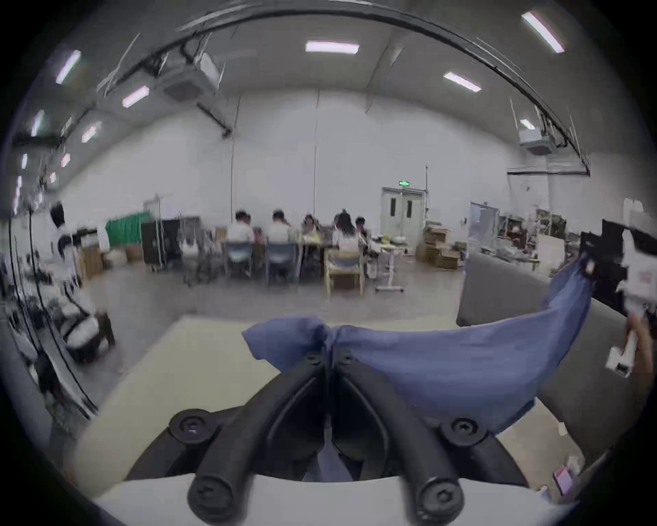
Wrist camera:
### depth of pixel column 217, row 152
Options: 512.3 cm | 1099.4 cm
512.3 cm

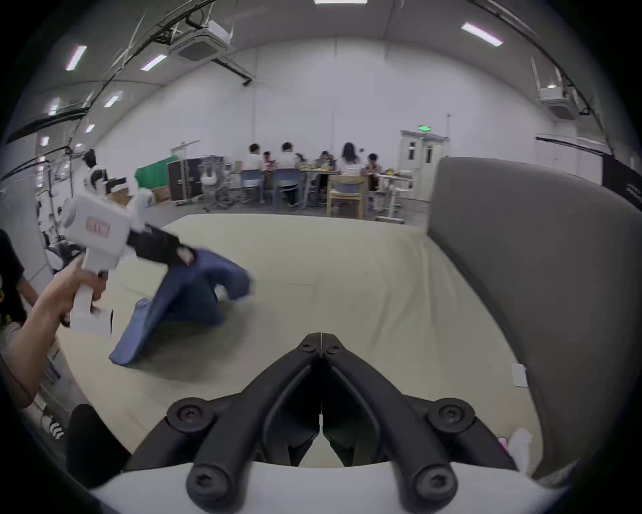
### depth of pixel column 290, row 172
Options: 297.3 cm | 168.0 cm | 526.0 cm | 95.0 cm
297.3 cm

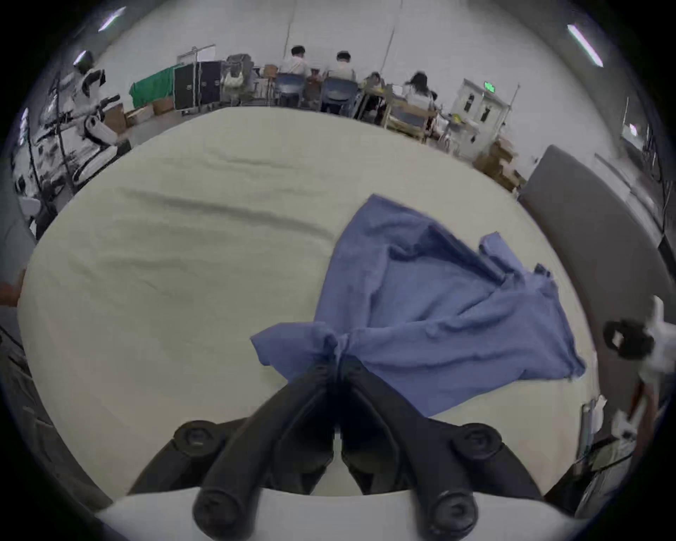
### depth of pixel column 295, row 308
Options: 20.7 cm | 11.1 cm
20.7 cm

